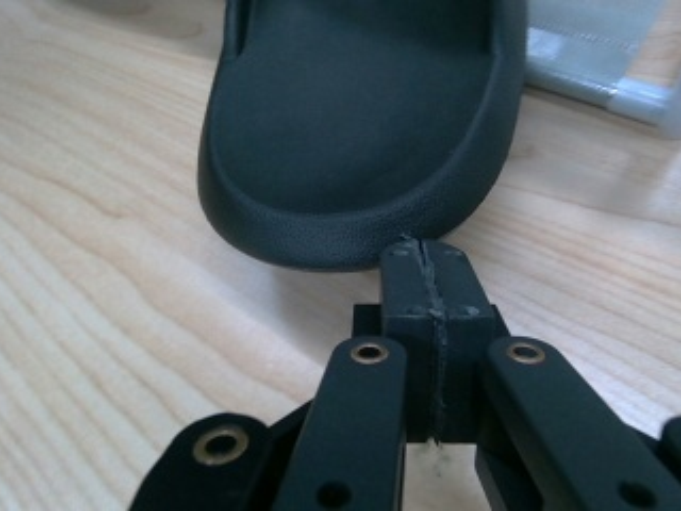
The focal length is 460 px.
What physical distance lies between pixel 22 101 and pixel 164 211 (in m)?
0.11

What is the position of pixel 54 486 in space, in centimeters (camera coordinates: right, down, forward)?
(-8.0, 6.5, 13.7)

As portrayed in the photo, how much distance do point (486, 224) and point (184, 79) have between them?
0.15 m

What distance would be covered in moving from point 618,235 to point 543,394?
97mm

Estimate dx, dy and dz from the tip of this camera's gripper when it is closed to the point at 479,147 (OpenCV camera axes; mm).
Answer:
(10, -29, -16)

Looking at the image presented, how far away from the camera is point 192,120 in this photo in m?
0.20

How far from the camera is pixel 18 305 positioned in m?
0.17

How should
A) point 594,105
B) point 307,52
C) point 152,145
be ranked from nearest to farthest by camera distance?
point 307,52
point 594,105
point 152,145

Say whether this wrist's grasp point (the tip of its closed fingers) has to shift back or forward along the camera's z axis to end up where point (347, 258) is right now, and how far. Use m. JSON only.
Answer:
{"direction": "back", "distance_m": 0.018}

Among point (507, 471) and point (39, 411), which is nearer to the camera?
point (507, 471)

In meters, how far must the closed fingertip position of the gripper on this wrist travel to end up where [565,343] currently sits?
0.05

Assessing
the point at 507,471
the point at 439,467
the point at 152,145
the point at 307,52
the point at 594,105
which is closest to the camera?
the point at 507,471

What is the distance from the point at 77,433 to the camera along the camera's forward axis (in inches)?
5.64

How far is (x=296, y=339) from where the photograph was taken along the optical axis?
142mm

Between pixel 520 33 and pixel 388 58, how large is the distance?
3.5cm

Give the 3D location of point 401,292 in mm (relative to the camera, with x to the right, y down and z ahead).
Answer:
(11, 7, 81)

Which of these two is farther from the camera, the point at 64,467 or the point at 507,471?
the point at 64,467

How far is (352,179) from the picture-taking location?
0.10 meters

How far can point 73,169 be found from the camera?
200 mm

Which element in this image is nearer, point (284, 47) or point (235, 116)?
point (235, 116)

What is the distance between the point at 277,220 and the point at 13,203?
0.523 ft

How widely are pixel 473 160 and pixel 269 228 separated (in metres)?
0.04

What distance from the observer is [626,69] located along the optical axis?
157 mm

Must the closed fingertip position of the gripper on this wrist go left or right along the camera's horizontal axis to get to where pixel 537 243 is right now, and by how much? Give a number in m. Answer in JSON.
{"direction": "right", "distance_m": 0.042}

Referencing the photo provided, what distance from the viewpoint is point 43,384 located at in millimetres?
154

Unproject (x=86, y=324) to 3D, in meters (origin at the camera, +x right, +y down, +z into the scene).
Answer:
(-0.084, 0.023, 0.161)

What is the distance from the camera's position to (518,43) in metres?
0.11
